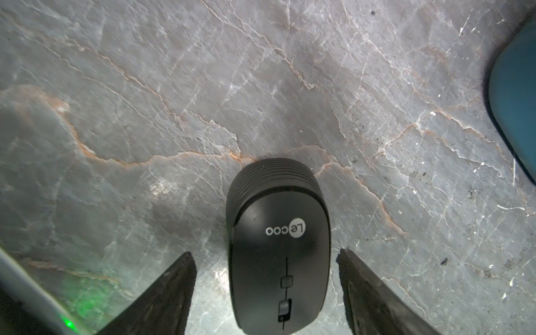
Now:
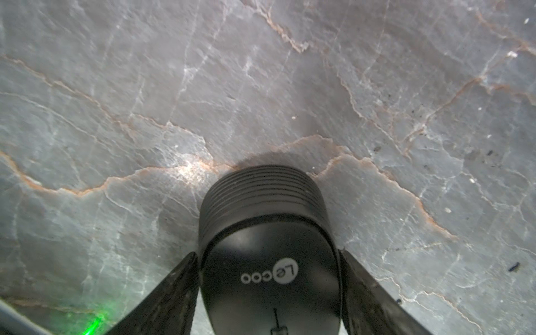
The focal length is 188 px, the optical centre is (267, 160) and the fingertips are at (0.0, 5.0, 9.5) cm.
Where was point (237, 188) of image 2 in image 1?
[264, 169]
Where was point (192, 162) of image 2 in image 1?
[224, 152]
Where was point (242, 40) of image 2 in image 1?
[272, 74]
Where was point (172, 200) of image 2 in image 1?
[203, 180]
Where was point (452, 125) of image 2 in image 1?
[401, 152]
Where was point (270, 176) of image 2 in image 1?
[287, 164]
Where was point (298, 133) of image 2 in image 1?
[303, 142]
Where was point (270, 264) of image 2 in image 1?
[287, 221]
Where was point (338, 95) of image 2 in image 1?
[331, 121]
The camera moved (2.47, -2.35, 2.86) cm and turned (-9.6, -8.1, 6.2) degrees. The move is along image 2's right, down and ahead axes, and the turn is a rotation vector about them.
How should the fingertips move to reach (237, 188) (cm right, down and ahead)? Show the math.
In image 1: (264, 169)
Lens distortion: small
Corrected for the turn = (264, 169) rotated by (9.6, 8.1, -6.2) degrees = (290, 136)
Parallax in x = 290 - 237 = 53 px
Pixels from centre = 290 - 267 = 23 px
Depth = (focal length × move right - pixels from centre × move ahead) / parallax = (188 × 2.47 - 23 × 2.86) / 53 = (464.36 - 65.78) / 53 = 398.58 / 53 = 7.5 cm
Right of the camera = (x - centre x) × depth / focal length = (237 - 267) × 7.5 / 188 = -1.2 cm
Down from the camera = (y - centre y) × depth / focal length = (188 - 160) × 7.5 / 188 = 1.1 cm
From the fingertips = (right, down, depth) - fingertips = (-1.2, 1.1, 7.5) - (0.0, 5.0, 9.5) = (-1.2, -3.9, -2.0) cm
If I closed now, would that point be between the fingertips? no
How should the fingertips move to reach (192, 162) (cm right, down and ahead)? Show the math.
In image 1: (224, 152)
Lens distortion: small
Corrected for the turn = (224, 152) rotated by (9.6, 8.1, -6.2) degrees = (248, 124)
Parallax in x = 248 - 192 = 56 px
Pixels from centre = 248 - 267 = -19 px
Depth = (focal length × move right - pixels from centre × move ahead) / parallax = (188 × 2.47 - (-19) × 2.86) / 56 = (464.36 - (-54.34)) / 56 = 518.7 / 56 = 9.3 cm
Right of the camera = (x - centre x) × depth / focal length = (192 - 267) × 9.3 / 188 = -3.7 cm
Down from the camera = (y - centre y) × depth / focal length = (162 - 160) × 9.3 / 188 = 0.1 cm
From the fingertips = (right, down, depth) - fingertips = (-3.7, 0.1, 9.3) - (0.0, 5.0, 9.5) = (-3.7, -4.9, -0.2) cm
If I closed now, would that point be between the fingertips? no
